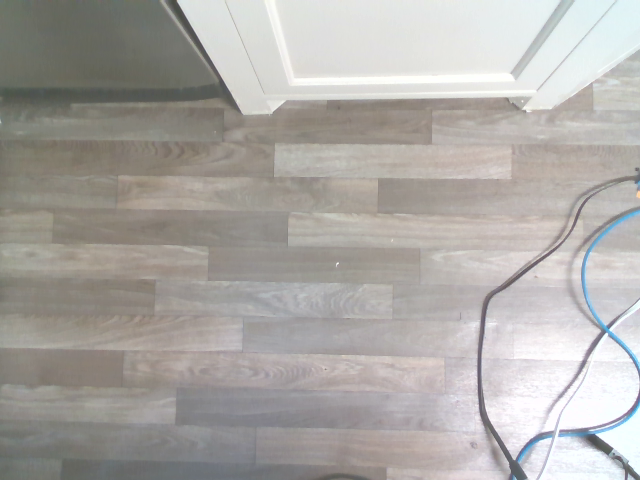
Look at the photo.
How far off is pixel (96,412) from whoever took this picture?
approx. 1135 mm
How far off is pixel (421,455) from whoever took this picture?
approx. 1104 mm
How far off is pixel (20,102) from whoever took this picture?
approx. 1181 mm
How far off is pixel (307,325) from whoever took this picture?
approx. 1129 mm
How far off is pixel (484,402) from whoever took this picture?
approx. 1105 mm
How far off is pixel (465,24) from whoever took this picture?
approx. 827 mm
